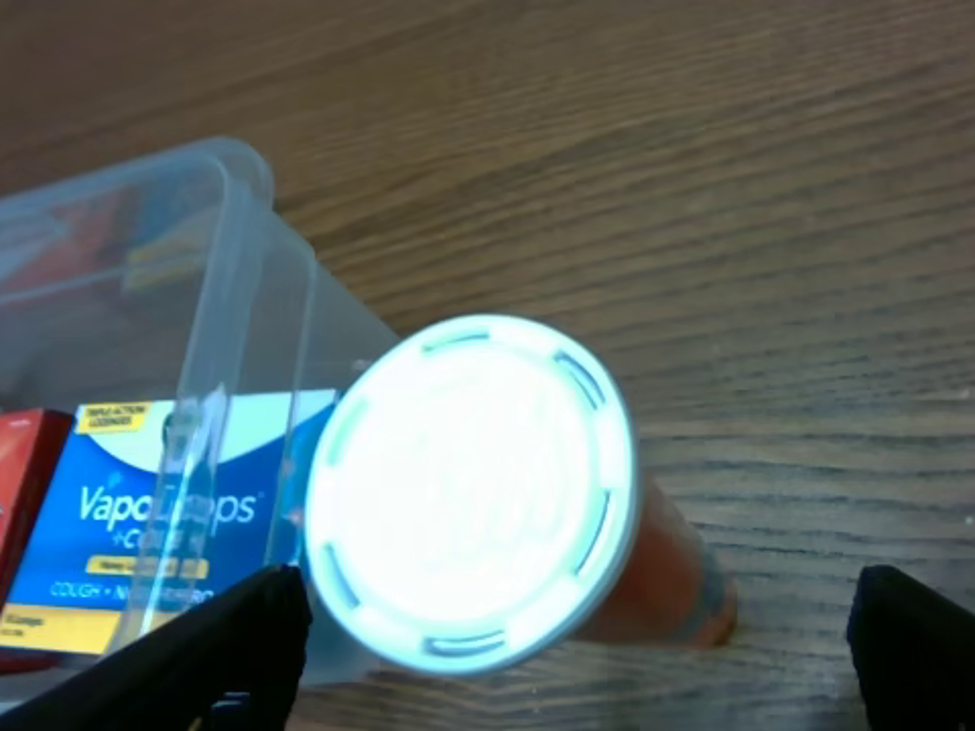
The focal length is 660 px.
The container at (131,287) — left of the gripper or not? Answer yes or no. Yes
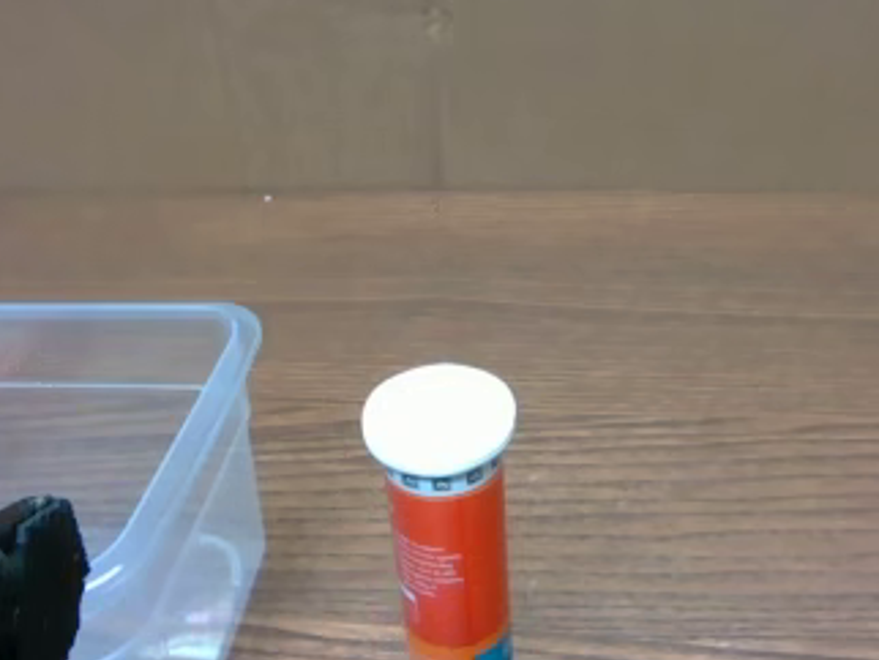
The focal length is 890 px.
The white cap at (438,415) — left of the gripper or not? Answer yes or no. Yes
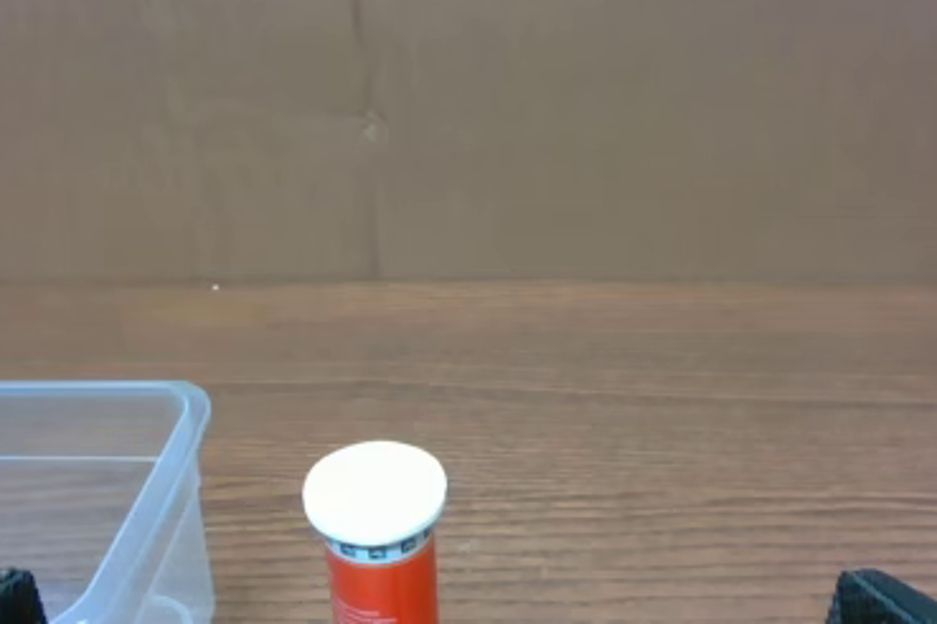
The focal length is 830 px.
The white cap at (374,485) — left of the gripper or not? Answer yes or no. Yes
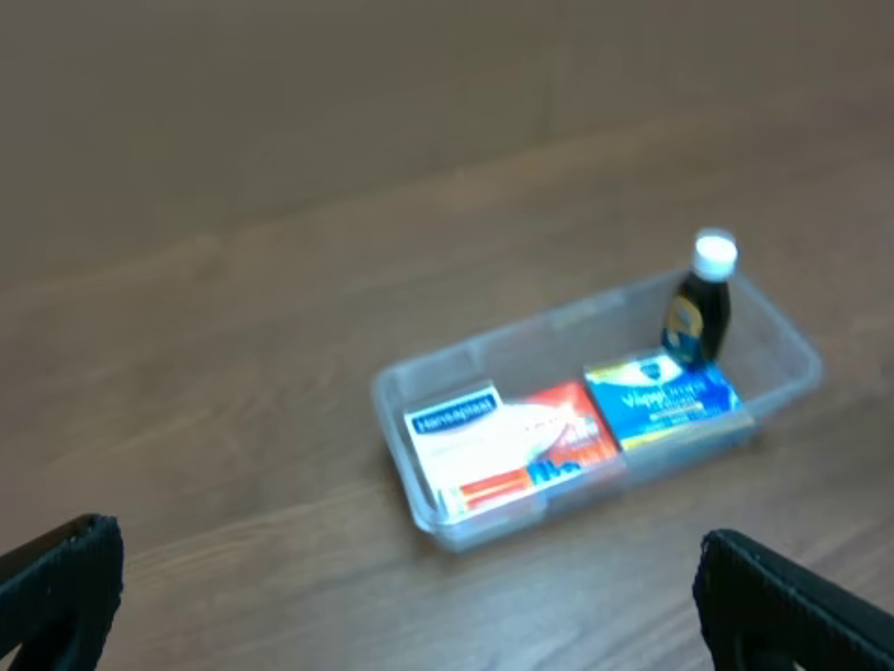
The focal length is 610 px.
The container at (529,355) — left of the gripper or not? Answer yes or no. No
